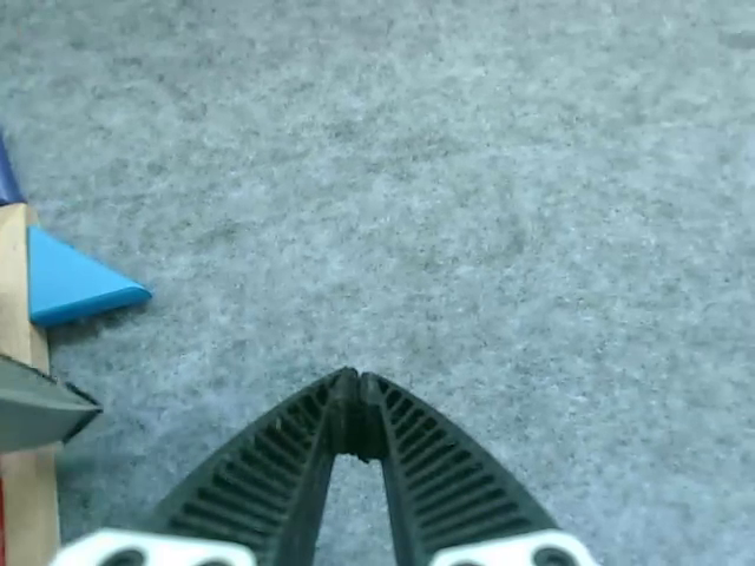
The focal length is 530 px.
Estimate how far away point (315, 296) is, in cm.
16.7
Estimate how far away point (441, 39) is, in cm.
20.5
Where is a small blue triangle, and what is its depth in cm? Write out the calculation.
Location: (72, 288)
Opposite edges: (55, 323), (91, 259)
Size in the image = sqrt((91 - 55)**2 + (323 - 259)**2) = 73 px
Actual size ~ 2.2 cm
Depth = focal length * actual size / size in the image = 530 * 2.2 / 73 = 16.0 cm
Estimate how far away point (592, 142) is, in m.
0.19
